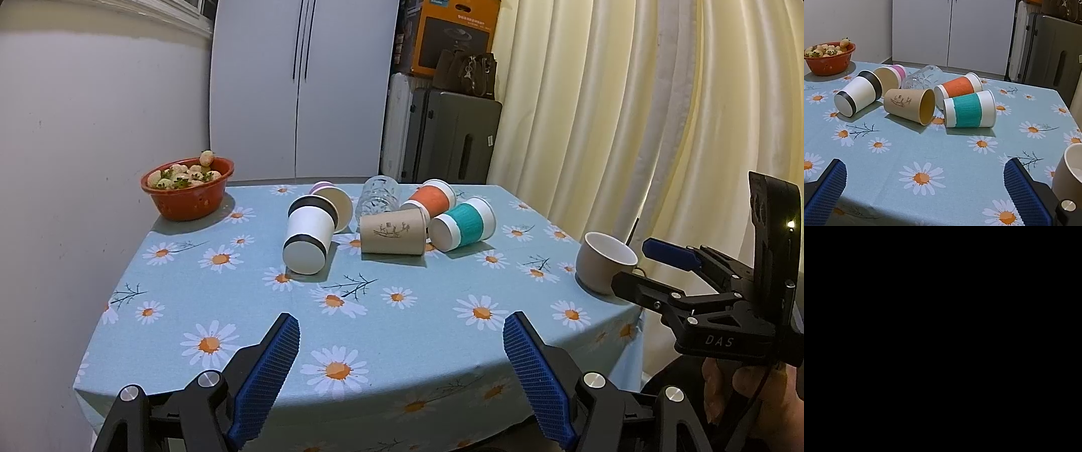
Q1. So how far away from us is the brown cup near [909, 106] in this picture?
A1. Around 0.389m.

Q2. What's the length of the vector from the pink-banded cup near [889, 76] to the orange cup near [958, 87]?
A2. Best guess: 0.159m.

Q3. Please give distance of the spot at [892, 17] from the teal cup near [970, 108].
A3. About 1.694m apart.

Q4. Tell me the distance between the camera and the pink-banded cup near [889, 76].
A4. 0.477m, roughly.

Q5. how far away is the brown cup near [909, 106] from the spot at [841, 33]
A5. approx 1.029m

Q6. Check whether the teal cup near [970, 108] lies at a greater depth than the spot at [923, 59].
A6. No

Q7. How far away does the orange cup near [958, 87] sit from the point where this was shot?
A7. It's 0.454m away.

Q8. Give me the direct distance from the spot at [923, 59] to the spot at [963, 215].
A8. roughly 1.729m

